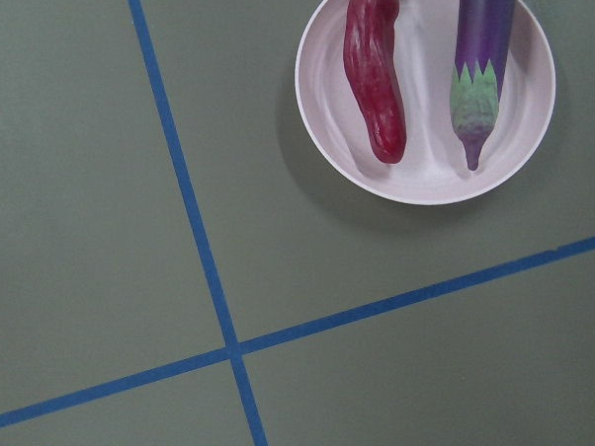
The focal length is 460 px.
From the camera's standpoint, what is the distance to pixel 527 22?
36.0 cm

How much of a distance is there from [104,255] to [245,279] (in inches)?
4.60

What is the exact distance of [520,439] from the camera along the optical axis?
0.355m

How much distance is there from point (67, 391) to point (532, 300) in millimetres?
376

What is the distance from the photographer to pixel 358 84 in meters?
0.346

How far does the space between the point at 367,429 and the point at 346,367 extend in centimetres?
5.0

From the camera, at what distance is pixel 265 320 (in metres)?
0.365

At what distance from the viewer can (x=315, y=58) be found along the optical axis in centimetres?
36.8

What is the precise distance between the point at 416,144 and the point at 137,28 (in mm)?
253

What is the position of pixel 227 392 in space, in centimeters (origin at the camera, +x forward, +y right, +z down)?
(36.0, -5.5, 13.4)

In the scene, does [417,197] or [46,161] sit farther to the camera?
[46,161]

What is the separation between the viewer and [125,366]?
0.363 m

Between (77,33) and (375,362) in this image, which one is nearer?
(375,362)

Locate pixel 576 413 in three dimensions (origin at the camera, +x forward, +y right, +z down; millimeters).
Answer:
(356, 217, 149)

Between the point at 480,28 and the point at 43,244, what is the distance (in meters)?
0.376

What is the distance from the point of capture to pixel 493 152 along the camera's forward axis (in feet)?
1.205

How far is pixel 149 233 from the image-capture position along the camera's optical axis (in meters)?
0.372

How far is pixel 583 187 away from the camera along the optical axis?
37.2 cm

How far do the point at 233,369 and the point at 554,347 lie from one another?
0.253 meters

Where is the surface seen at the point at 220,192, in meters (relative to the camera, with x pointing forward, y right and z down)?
(0.375, -0.063, -0.025)
